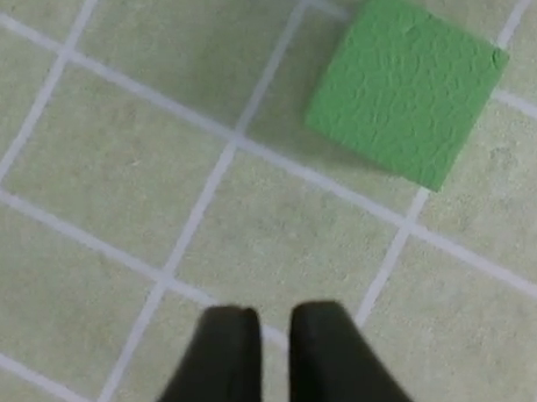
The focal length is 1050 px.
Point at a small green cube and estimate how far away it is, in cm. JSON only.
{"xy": [414, 71], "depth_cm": 23.3}
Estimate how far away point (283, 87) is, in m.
0.27
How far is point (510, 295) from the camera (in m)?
0.27
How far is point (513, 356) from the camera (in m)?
0.27
